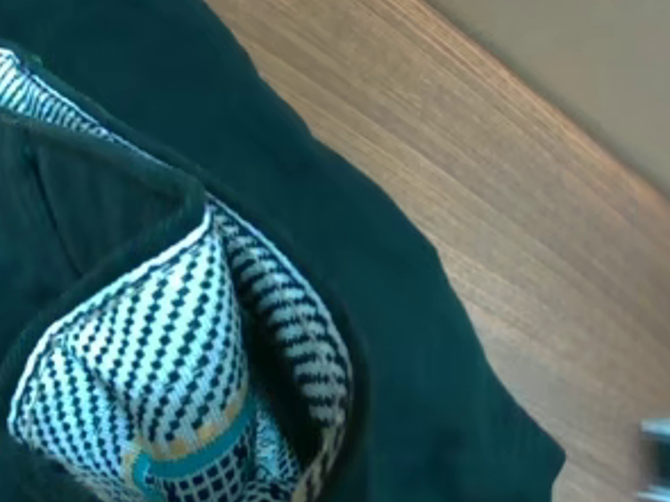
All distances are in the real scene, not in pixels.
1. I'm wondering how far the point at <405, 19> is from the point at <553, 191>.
17.1 centimetres.
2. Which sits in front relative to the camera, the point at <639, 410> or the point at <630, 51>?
The point at <630, 51>.
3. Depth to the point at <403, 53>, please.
49.2 centimetres.
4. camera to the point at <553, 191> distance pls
57.0 centimetres.
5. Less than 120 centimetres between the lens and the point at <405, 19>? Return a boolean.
True
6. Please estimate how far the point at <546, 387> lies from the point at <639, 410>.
10.9 centimetres.
